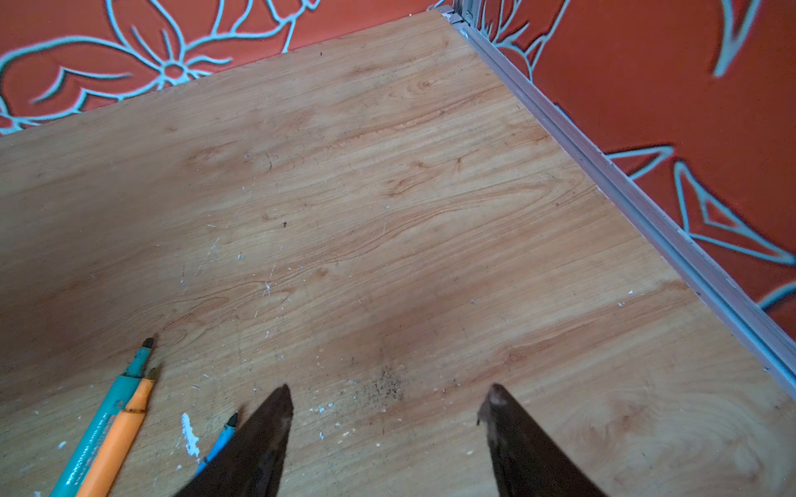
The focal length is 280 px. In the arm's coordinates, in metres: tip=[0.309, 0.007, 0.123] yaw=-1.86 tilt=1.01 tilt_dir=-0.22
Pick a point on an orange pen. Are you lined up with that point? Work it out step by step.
Orange pen: pixel (100, 477)
Going straight down, the gripper lands at: (404, 408)
Error right in the image ≈ -0.192 m
Error up in the image ≈ -0.033 m
Image right, in the arm's axes = (cos(yaw), sin(yaw)) = (cos(-1.86), sin(-1.86)) = (-0.285, -0.958)
Image up, in the arm's axes = (-sin(yaw), cos(yaw)) = (0.958, -0.285)
Move = error right · image right + error up · image up = -0.192 · (-0.285, -0.958) + (-0.033) · (0.958, -0.285) = (0.023, 0.193) m
Goal = tip + move = (0.309, 0.007) + (0.023, 0.193) = (0.332, 0.200) m
Distance to move = √(0.023² + 0.193²) = 0.194 m
Lined up (within 0.02 m)? 0.194 ≥ 0.02, so no
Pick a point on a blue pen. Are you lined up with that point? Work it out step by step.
Blue pen: pixel (122, 389)
Going straight down, the gripper lands at: (404, 408)
Error right in the image ≈ -0.197 m
Error up in the image ≈ 0.014 m
Image right, in the arm's axes = (cos(yaw), sin(yaw)) = (cos(-1.86), sin(-1.86)) = (-0.285, -0.958)
Image up, in the arm's axes = (-sin(yaw), cos(yaw)) = (0.958, -0.285)
Move = error right · image right + error up · image up = -0.197 · (-0.285, -0.958) + 0.014 · (0.958, -0.285) = (0.070, 0.185) m
Goal = tip + move = (0.309, 0.007) + (0.070, 0.185) = (0.379, 0.192) m
Distance to move = √(0.070² + 0.185²) = 0.198 m
Lined up (within 0.02 m)? 0.198 ≥ 0.02, so no
